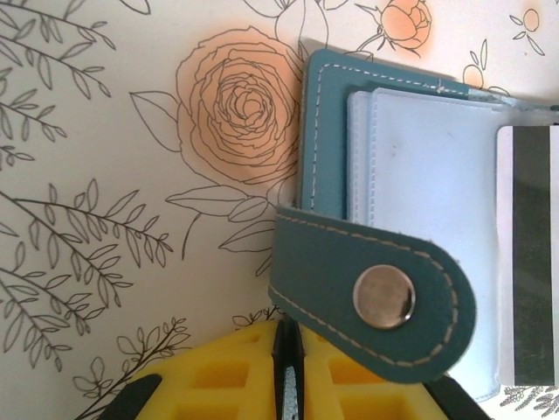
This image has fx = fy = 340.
### What's the sideways correction so the jaws line up with the card holder at pixel column 325, row 175?
0.9 cm to the right

### In the wrist-mounted camera's frame, is an up or a down shift needed to point at the card holder at pixel column 325, row 175?
up

### Along the approach vector, what's the offset from the TCP to the card holder at pixel column 325, row 175?
~1.6 cm

